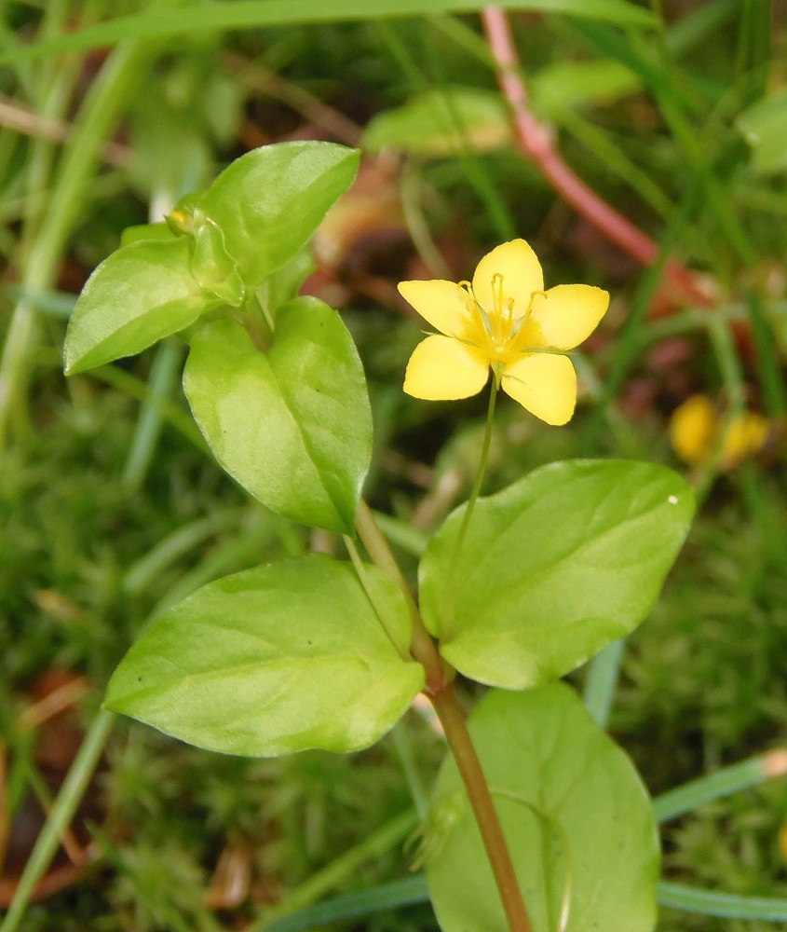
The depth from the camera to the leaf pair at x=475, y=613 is 95 mm.
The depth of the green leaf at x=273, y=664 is 90 mm.
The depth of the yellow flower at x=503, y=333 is 93 mm.
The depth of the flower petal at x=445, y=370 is 89 mm.
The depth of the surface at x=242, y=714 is 88 mm.
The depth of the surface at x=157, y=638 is 88 mm.
